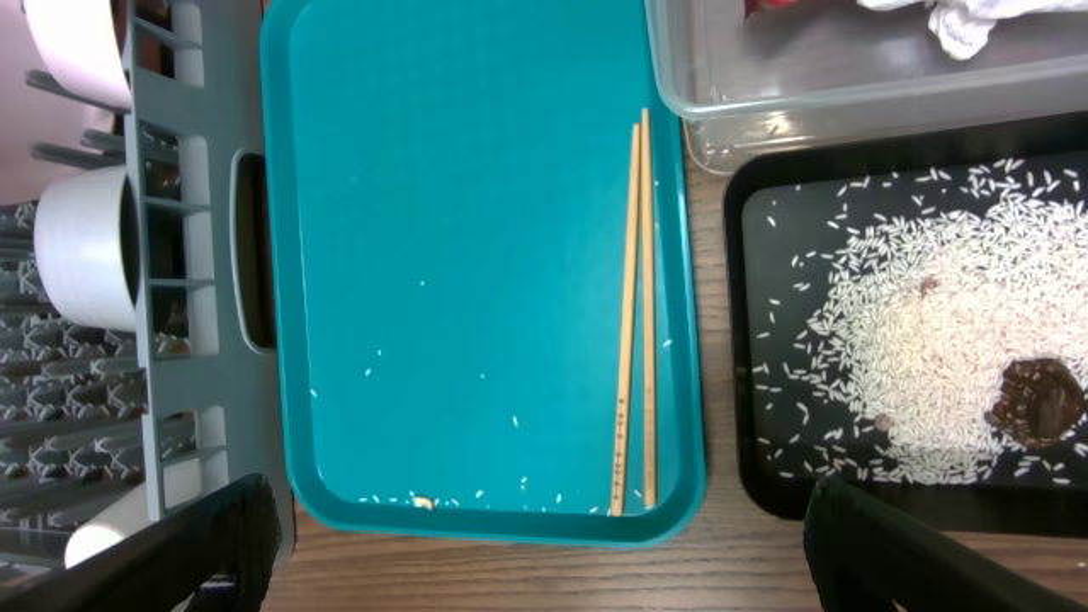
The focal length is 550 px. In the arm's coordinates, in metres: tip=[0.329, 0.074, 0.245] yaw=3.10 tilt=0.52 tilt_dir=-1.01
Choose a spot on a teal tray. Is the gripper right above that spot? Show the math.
Teal tray: pixel (451, 107)
Spot straight below the gripper: (668, 359)
Error right in the image ≈ -0.147 m
Error up in the image ≈ 0.166 m
Image right, in the arm's axes = (cos(yaw), sin(yaw)) = (cos(3.10), sin(3.10)) = (-0.999, 0.042)
Image up, in the arm's axes = (-sin(yaw), cos(yaw)) = (-0.042, -0.999)
Move = error right × image right + error up × image up = -0.147 × (-0.999, 0.042) + 0.166 × (-0.042, -0.999) = (0.140, -0.172) m
Goal = tip + move = (0.329, 0.074) + (0.140, -0.172) = (0.469, -0.098) m
Length of the move = √(0.140² + (-0.172)²) = 0.222 m
Lined up (within 0.02 m)? 0.222 ≥ 0.02, so no
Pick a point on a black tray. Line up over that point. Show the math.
Black tray: pixel (998, 507)
Spot straight below the gripper: (668, 359)
Error right in the image ≈ 0.163 m
Error up in the image ≈ -0.067 m
Image right, in the arm's axes = (cos(yaw), sin(yaw)) = (cos(3.10), sin(3.10)) = (-0.999, 0.042)
Image up, in the arm's axes = (-sin(yaw), cos(yaw)) = (-0.042, -0.999)
Move = error right × image right + error up × image up = 0.163 × (-0.999, 0.042) + (-0.067) × (-0.042, -0.999) = (-0.160, 0.074) m
Goal = tip + move = (0.329, 0.074) + (-0.160, 0.074) = (0.169, 0.148) m
Length of the move = √((-0.160)² + 0.074²) = 0.176 m
Lined up to begin with (within 0.02 m)? 0.176 ≥ 0.02, so no
